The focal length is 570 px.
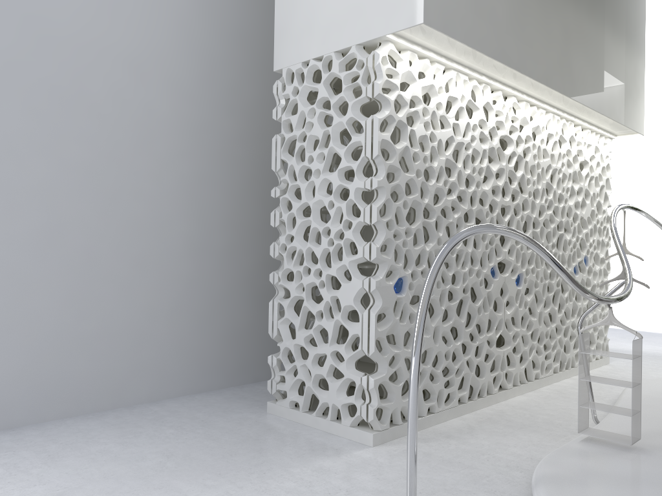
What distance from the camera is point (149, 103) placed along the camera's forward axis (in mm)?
5452

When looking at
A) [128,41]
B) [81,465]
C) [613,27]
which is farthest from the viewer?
[613,27]

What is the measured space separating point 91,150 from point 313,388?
2843mm

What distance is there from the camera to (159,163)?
18.1 feet

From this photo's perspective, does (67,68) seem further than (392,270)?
Yes

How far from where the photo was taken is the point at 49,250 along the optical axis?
190 inches

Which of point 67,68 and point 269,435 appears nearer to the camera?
point 269,435

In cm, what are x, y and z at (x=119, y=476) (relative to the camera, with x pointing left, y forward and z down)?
(136, 369, 147)

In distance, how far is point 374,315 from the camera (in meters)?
4.34

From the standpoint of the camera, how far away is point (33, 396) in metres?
4.74

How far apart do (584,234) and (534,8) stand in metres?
3.12

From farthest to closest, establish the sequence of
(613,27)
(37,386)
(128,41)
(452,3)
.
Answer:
(613,27)
(128,41)
(37,386)
(452,3)

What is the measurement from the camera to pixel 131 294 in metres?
5.34

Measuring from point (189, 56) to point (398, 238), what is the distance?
116 inches

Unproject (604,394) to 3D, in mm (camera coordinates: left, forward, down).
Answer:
(-2927, 6144, 1569)

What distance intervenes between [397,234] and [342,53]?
1.56 m

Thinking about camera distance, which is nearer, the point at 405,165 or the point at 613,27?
the point at 405,165

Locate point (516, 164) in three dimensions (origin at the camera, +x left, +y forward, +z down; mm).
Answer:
(-1994, 6150, -898)

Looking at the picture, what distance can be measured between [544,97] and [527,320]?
7.83 ft

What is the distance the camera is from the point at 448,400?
16.9 ft

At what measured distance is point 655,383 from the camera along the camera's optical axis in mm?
6011

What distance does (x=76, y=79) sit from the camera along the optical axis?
16.3ft

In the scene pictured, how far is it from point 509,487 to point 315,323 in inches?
75.8
